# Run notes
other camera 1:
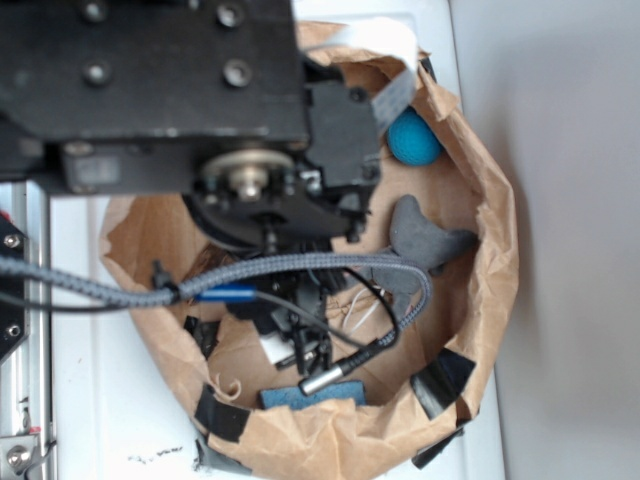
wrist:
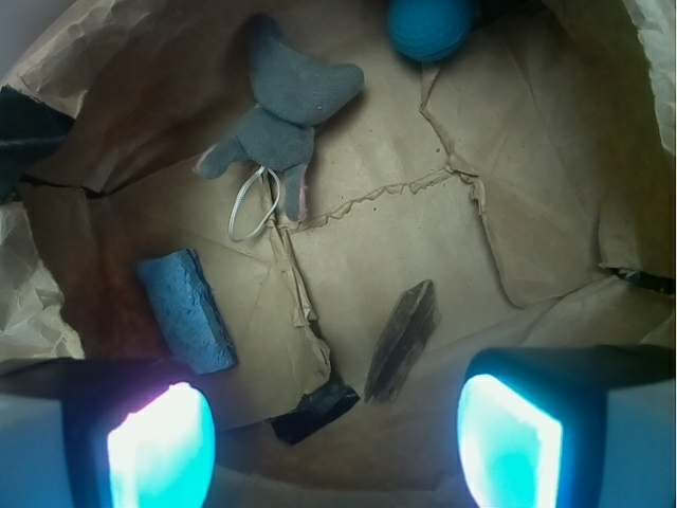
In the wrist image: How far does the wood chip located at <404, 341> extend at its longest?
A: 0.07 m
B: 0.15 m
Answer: A
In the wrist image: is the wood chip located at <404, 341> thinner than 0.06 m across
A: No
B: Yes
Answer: B
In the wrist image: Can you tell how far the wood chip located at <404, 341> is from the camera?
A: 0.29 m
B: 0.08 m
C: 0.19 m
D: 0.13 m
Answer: C
